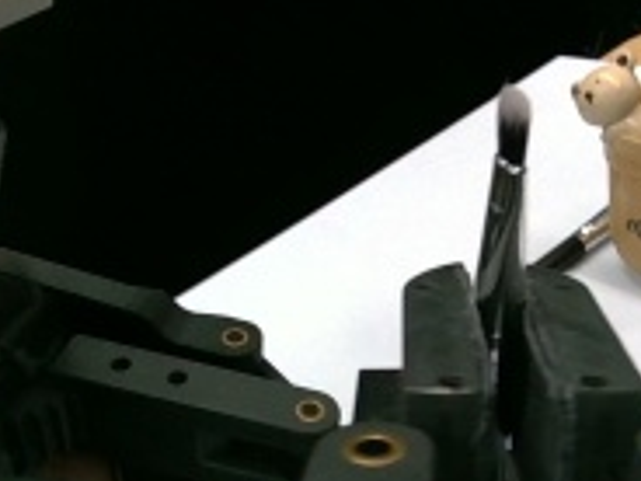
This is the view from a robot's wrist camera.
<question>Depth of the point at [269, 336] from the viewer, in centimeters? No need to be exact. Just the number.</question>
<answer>44</answer>
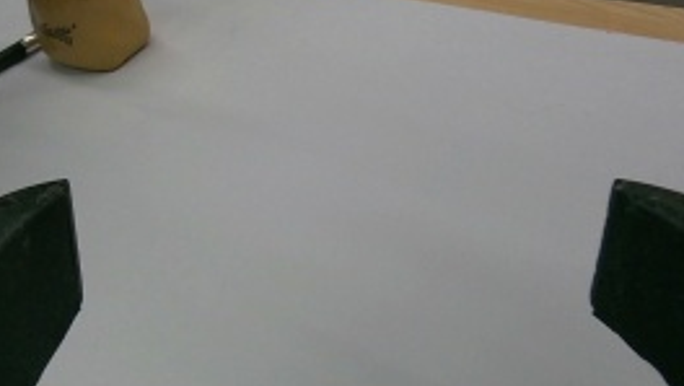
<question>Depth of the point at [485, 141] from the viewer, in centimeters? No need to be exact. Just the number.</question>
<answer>32</answer>
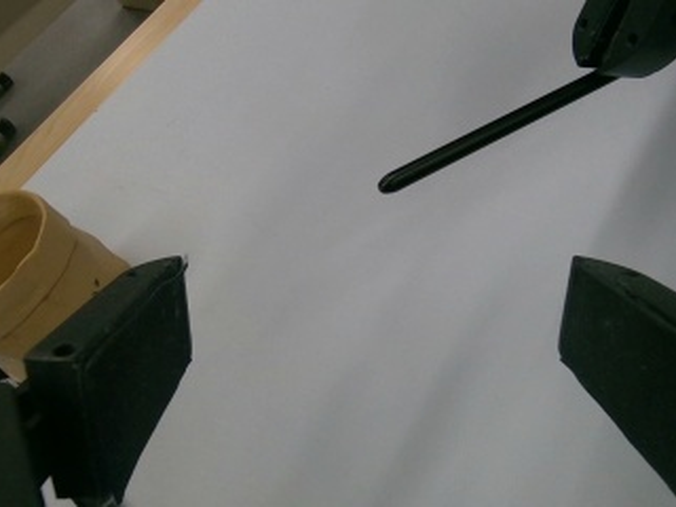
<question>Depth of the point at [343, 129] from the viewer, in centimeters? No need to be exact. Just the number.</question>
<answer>29</answer>
